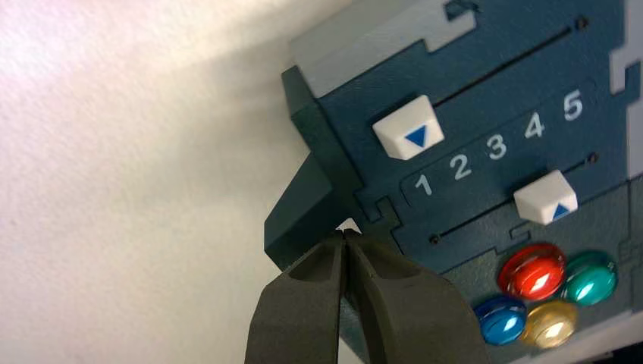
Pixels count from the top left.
closer one (pixel (x=146, y=29), pixel (x=547, y=88)): pixel (x=547, y=88)
measured distance pixel (x=531, y=139) to pixel (x=355, y=265): 0.079 meters
viewer distance to pixel (x=531, y=139): 0.118 meters
farther from lens, pixel (x=355, y=265) or pixel (x=121, y=62): pixel (x=121, y=62)
